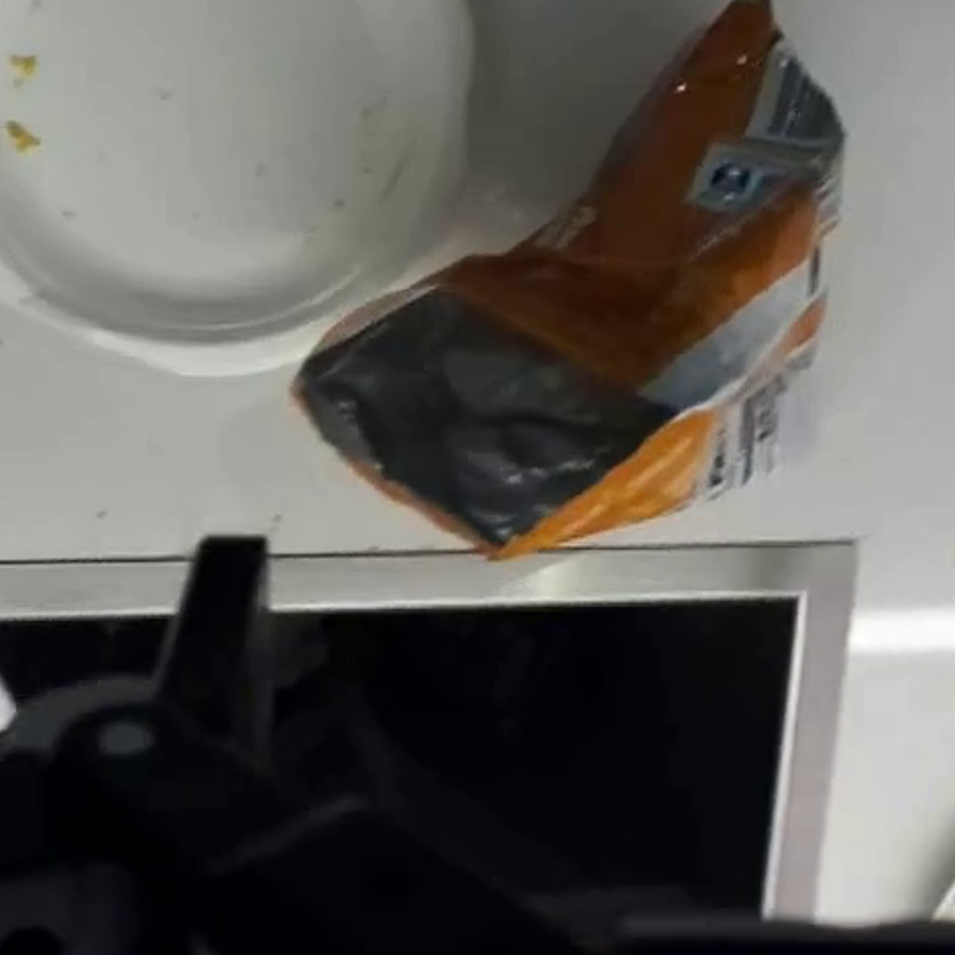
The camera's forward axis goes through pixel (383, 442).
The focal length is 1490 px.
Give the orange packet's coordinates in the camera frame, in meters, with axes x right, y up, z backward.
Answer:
(0.053, 0.027, -0.308)
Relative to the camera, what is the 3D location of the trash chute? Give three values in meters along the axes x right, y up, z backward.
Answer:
(0.138, -0.090, -0.481)
